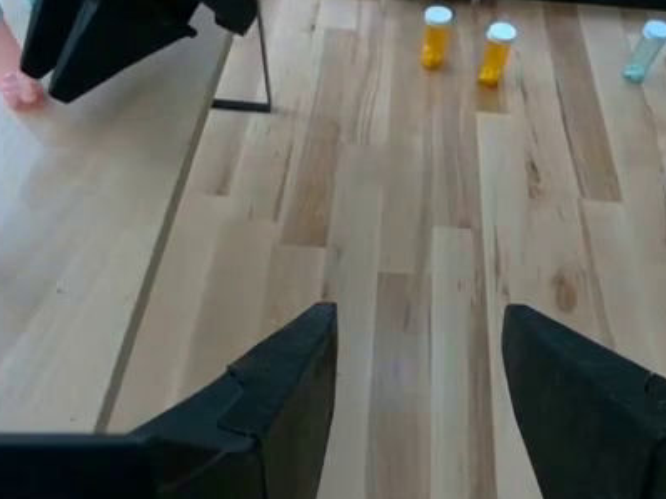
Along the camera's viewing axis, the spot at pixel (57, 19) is 32.2 cm out.
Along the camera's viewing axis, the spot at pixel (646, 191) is 48.2 cm out.
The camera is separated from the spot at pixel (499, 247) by 45.4 cm.
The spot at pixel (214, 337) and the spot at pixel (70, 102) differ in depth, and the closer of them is the spot at pixel (70, 102).
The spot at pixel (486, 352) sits 40.7 cm from the camera.
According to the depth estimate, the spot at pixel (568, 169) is 49.6 cm from the camera.
